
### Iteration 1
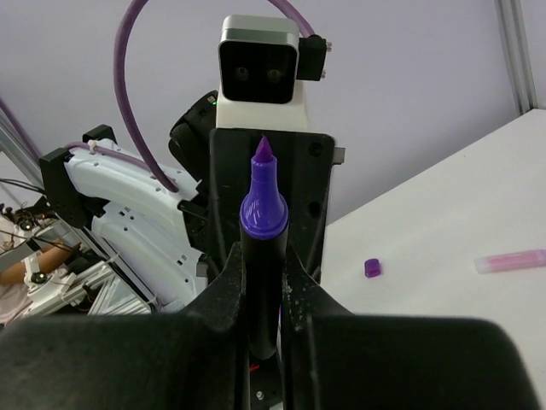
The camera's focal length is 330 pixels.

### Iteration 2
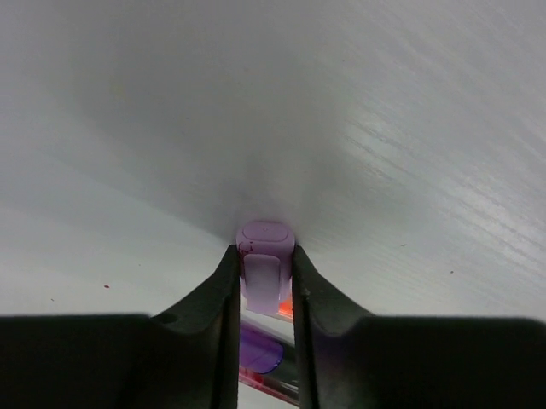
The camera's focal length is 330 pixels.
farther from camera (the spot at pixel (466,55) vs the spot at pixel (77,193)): the spot at pixel (77,193)
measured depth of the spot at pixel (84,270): 17.0 cm
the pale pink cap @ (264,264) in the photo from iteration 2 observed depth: 13.2 cm
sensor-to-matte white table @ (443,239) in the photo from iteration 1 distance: 55.5 cm
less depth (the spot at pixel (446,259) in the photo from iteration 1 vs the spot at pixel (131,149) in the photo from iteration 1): the spot at pixel (446,259) in the photo from iteration 1
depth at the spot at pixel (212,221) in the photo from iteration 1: 17.5 cm
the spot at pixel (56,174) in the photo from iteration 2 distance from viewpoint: 13.0 cm
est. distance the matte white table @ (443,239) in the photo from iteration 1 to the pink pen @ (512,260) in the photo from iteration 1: 11.6 cm
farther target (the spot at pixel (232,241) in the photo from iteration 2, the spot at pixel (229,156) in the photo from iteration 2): the spot at pixel (232,241) in the photo from iteration 2
